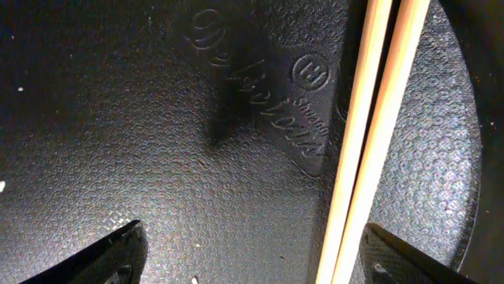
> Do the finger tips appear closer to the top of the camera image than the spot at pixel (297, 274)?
yes
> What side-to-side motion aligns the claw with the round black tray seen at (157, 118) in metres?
left: 0.040
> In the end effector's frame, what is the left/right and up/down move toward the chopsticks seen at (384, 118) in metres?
right: 0.052, up: 0.038
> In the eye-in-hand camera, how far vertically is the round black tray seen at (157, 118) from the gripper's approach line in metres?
up: 0.033
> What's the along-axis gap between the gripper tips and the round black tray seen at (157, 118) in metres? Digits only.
0.034
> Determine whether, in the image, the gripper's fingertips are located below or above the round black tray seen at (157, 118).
below
